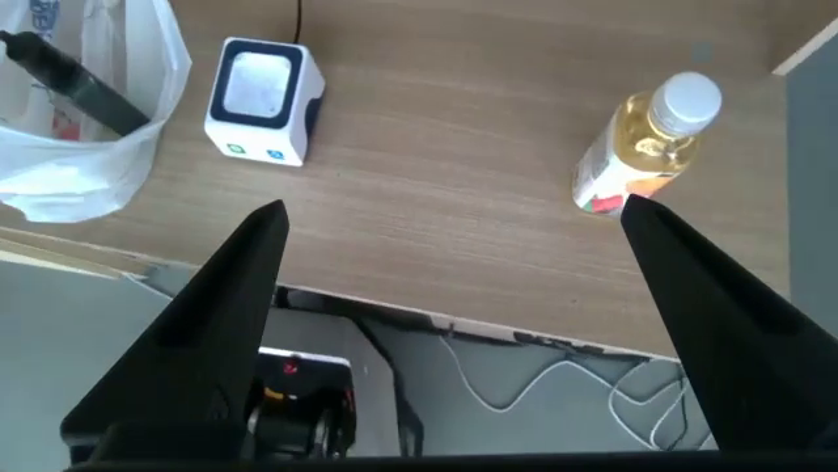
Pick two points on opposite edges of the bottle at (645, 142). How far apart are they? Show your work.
Real span ≈ 6.6 cm
Opposite edges: (612, 119), (683, 170)
Span in the image = √((683 - 612)² + (170 - 119)²) = 87 px
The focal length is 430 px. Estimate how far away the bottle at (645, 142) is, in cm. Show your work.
Distance = focal length · real span / span in the image = 430 · 6.6 / 87 = 32.6 cm
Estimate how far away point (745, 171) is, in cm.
46.4
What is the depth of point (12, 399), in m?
1.133
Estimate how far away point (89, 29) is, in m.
0.493
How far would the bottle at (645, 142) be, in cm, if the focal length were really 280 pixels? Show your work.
Distance = focal length · real span / span in the image = 280 · 6.6 / 87 = 21.2 cm
